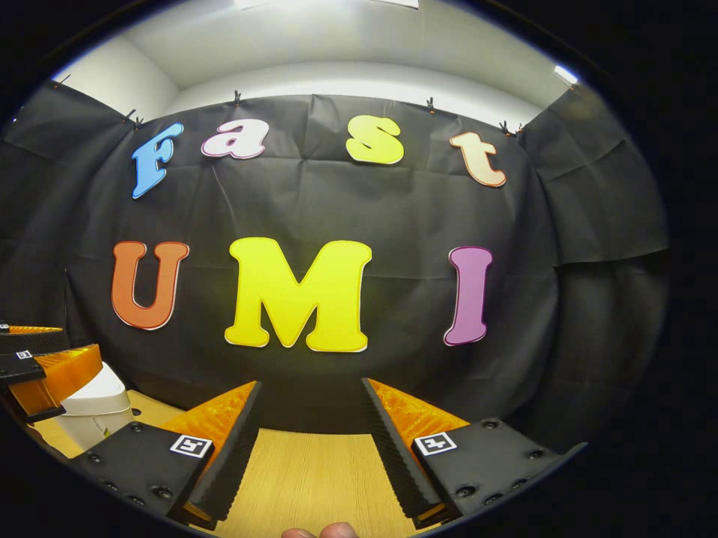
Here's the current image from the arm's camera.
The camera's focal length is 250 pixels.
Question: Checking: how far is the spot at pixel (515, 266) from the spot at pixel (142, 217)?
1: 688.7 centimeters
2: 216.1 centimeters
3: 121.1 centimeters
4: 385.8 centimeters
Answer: 3

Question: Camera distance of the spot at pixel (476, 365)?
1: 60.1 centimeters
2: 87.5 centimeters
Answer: 1

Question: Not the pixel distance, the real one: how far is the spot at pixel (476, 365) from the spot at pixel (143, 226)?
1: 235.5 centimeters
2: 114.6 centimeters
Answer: 2

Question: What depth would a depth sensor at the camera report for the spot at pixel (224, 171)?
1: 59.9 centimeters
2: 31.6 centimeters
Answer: 1

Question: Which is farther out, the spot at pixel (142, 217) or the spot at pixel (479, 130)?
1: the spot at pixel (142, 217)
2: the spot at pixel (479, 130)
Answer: 2

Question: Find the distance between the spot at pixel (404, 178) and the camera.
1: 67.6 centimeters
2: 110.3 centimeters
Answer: 1

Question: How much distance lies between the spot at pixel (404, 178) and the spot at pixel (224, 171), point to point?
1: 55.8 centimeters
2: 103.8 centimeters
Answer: 1

